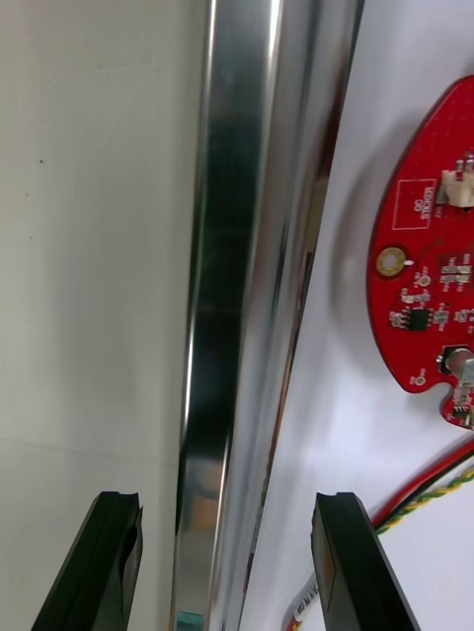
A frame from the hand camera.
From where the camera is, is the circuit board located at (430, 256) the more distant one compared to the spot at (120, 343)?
Nope.
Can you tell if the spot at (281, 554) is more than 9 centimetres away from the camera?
Yep.
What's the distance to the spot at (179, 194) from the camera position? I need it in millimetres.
94 millimetres.
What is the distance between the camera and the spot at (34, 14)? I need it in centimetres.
8.3 centimetres.
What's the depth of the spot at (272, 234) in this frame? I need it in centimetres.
6.9 centimetres.
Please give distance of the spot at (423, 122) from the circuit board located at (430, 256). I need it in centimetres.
2.5 centimetres.
